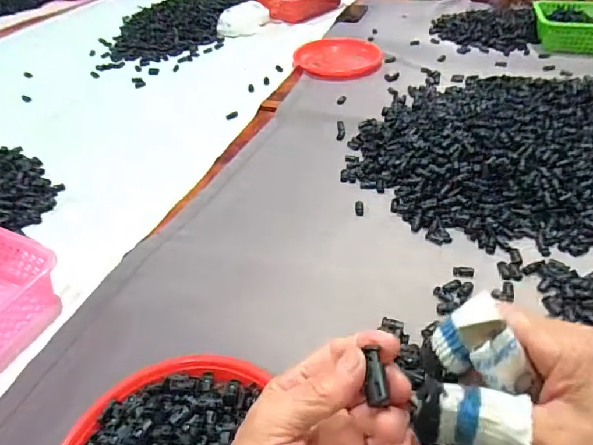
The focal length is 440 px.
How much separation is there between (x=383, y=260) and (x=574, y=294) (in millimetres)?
250

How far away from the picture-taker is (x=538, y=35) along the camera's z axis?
3.949 ft

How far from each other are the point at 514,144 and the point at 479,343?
0.660m

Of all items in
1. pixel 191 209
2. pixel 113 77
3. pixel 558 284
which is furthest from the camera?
pixel 113 77

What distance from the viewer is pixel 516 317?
0.627 feet

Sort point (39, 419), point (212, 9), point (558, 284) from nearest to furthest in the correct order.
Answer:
point (39, 419) < point (558, 284) < point (212, 9)

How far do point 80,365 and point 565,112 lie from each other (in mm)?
891

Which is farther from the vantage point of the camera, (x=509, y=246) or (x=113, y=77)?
(x=113, y=77)

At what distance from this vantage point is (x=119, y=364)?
0.535 meters

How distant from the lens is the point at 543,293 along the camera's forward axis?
0.578 meters

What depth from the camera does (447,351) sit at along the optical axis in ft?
0.661

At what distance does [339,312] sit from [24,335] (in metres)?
0.427

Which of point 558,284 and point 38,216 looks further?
point 38,216

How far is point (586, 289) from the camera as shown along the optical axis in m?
0.566

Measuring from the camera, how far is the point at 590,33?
1143 millimetres

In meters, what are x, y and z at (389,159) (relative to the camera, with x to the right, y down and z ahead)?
(0.170, -0.115, 0.798)

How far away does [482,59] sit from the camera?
45.29 inches

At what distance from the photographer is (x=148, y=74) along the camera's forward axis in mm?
1174

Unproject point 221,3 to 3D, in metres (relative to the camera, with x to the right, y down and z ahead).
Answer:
(-0.260, -0.762, 1.513)

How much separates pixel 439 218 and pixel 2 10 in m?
1.971

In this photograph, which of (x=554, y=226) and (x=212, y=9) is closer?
(x=554, y=226)

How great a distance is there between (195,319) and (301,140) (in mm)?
454

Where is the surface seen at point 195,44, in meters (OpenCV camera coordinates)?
(-0.301, -0.530, 1.296)
